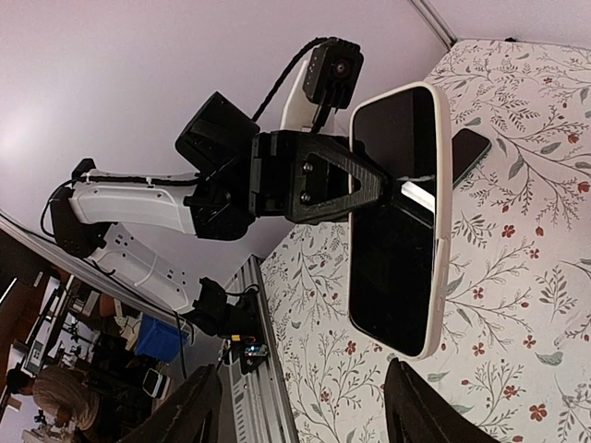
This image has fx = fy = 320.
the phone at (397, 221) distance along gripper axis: 3 inches
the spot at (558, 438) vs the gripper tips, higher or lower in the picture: Lower
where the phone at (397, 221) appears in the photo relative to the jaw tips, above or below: Above
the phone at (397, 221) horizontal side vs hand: Right
